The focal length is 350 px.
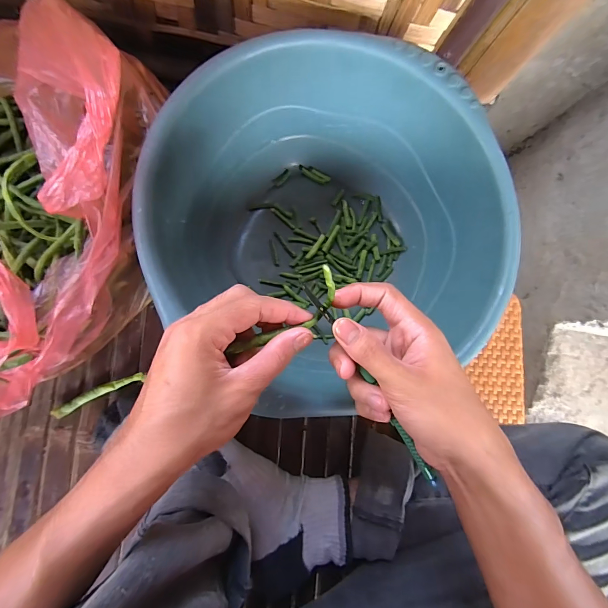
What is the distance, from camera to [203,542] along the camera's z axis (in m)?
0.240

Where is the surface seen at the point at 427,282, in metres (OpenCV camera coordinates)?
(0.151, -0.026, 0.429)

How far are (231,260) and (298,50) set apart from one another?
0.757ft

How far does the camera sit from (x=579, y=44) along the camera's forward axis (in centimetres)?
71.7

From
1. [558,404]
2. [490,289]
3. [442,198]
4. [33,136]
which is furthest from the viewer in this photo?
[558,404]

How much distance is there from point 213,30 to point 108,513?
0.496 m

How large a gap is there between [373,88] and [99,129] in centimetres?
28.1

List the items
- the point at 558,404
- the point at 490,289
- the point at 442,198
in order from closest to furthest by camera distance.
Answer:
the point at 490,289, the point at 442,198, the point at 558,404

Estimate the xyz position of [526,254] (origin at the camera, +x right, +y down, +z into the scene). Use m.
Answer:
(0.601, -0.132, 0.952)

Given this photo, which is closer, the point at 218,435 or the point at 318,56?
the point at 218,435

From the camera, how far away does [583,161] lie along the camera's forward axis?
816 millimetres

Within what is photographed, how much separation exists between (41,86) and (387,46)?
30.1 cm

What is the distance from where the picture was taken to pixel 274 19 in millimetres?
407

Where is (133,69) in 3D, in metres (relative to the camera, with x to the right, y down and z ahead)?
(-0.162, -0.223, 0.343)

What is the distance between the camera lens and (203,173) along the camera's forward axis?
0.379 metres

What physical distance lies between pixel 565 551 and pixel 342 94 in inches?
17.40

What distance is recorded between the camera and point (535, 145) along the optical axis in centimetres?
96.3

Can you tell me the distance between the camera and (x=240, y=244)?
1.505ft

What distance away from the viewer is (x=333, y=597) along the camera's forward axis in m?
0.375

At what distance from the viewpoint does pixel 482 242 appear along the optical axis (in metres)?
0.372

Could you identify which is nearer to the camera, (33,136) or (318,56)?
(33,136)

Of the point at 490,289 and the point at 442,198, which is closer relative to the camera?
the point at 490,289

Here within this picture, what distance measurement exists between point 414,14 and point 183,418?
459mm
